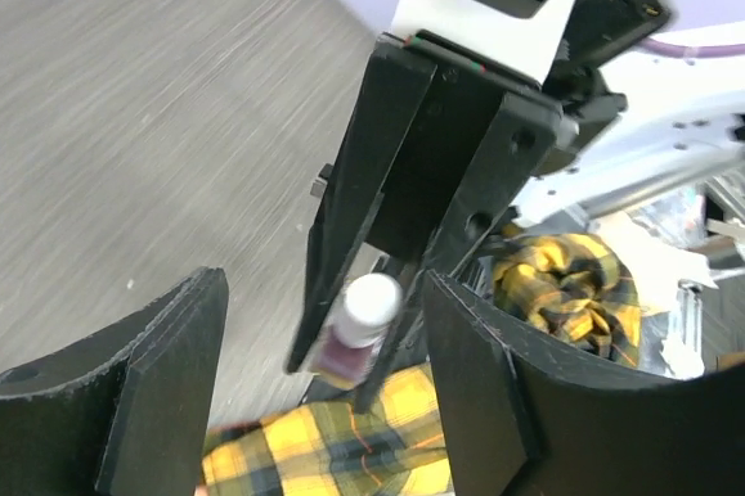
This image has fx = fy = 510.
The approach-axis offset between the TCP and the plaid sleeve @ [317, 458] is 0.030 meters.
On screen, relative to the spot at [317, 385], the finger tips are higher.
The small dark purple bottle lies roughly 0.016 meters from the fingertips.
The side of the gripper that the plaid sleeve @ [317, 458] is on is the left.
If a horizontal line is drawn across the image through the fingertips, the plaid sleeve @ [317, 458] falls below it.
